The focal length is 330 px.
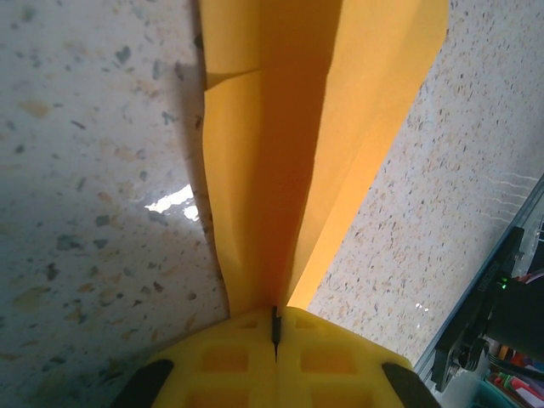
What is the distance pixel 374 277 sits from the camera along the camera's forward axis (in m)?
0.139

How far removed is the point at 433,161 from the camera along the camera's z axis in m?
0.148

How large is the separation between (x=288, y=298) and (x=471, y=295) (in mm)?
286

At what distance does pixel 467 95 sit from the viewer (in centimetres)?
15.4

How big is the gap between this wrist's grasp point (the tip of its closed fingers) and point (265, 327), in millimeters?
17

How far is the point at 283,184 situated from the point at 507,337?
0.331 m

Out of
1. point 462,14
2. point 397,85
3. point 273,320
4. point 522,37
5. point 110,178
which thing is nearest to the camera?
point 110,178

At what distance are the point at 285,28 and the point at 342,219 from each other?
61mm

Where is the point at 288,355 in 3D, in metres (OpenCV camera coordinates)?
(0.003, 0.030, 0.065)

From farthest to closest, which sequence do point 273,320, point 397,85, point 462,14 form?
point 462,14, point 397,85, point 273,320

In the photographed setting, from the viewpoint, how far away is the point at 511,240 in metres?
0.357

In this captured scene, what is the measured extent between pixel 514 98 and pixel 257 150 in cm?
22.5

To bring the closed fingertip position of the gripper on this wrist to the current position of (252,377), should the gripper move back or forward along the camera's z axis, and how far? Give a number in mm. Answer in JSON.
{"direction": "back", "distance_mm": 35}

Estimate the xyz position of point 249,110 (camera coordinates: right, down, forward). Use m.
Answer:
(-0.004, -0.018, 0.066)

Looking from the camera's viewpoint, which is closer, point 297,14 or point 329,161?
point 297,14

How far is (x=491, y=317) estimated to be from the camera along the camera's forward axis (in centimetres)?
30.3

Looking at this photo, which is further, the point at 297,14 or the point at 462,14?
the point at 462,14

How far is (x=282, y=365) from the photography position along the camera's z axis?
0.202 ft

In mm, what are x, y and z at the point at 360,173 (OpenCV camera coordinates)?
(28, -9, 105)

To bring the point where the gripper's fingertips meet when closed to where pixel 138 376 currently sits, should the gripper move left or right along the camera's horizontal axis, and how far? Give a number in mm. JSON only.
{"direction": "left", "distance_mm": 25}

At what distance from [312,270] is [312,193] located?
0.031 m

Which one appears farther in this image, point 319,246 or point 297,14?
point 319,246

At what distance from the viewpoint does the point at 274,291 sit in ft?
0.283

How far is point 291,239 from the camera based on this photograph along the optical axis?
0.269 ft

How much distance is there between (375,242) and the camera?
13.0 cm

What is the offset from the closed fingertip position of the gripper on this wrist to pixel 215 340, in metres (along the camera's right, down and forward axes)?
(-0.013, -0.005, -0.022)
